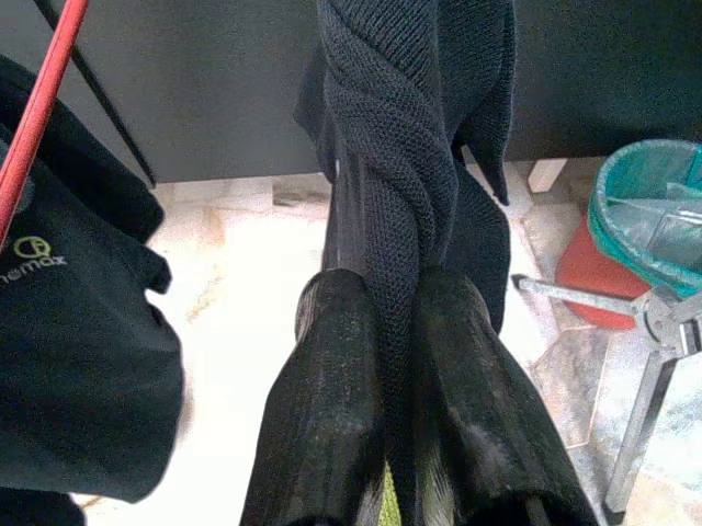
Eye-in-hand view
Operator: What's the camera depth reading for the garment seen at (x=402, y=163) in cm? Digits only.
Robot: 8.1
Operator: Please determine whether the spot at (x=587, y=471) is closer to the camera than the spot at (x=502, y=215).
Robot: no
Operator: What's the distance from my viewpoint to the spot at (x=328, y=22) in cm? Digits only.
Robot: 8.6
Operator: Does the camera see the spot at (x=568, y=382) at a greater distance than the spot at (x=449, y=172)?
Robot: yes
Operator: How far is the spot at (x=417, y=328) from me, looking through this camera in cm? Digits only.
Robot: 7.5
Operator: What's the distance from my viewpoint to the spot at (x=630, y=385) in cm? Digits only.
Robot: 80.3
